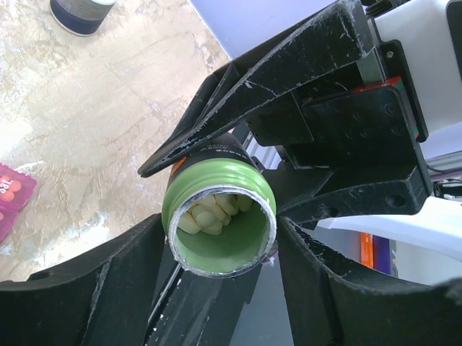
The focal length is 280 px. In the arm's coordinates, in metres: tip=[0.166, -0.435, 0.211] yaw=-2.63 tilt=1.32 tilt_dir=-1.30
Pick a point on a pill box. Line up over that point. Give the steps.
Pill box: at (16, 185)
Spot straight below the gripper: (220, 221)
Error right in the picture: about -0.075 m
Error up in the picture: about 0.046 m
Picture right, in the arm's axes = (cos(yaw), sin(yaw)) = (cos(-2.63), sin(-2.63)) = (-0.872, -0.490)
Picture up, in the arm's axes = (-sin(yaw), cos(yaw)) = (0.490, -0.872)
Move = error right * picture right + error up * picture up = -0.075 * (-0.872, -0.490) + 0.046 * (0.490, -0.872) = (0.088, -0.003) m
Goal = tip + move = (0.166, -0.435) + (0.088, -0.003) = (0.254, -0.438) m
Distance to move = sqrt(0.088^2 + (-0.003)^2) = 0.088 m
Already lined up (within 0.02 m)? 0.088 >= 0.02, so no
